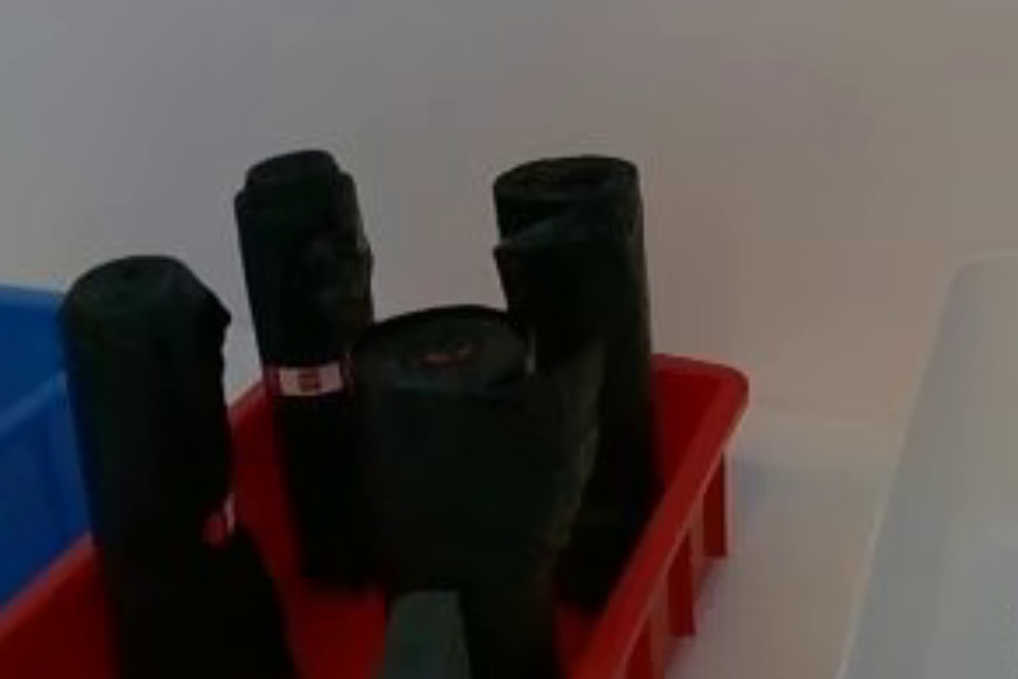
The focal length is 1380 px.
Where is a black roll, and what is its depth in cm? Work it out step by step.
Location: (197, 621)
Opposite edges: (92, 529), (230, 504)
Span in the image = sqrt((230 - 92)^2 + (529 - 504)^2) = 140 px
Physical span ≈ 3.7 cm
Distance = focal length * physical span / span in the image = 1380 * 3.7 / 140 = 36.5 cm
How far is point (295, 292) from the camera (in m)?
0.453
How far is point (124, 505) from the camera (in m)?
0.375
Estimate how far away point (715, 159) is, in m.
0.594
